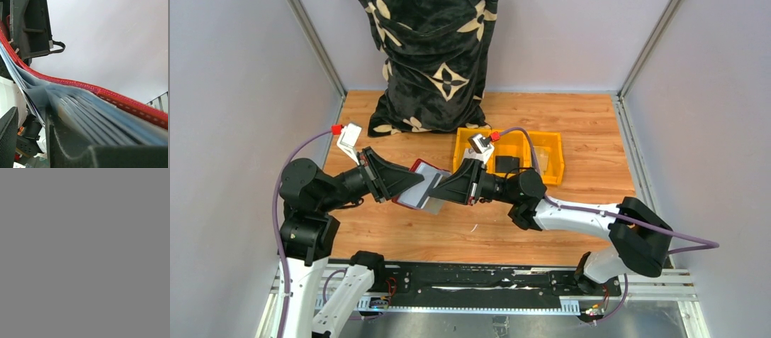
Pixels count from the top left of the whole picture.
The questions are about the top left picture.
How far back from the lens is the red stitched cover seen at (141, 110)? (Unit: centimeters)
10.8cm

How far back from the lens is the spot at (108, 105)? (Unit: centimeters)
11.2cm

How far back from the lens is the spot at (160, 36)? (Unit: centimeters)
60.2cm

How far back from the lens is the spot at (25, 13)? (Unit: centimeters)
19.4cm

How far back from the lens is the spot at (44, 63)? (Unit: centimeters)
71.2cm

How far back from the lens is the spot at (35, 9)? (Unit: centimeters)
19.7cm

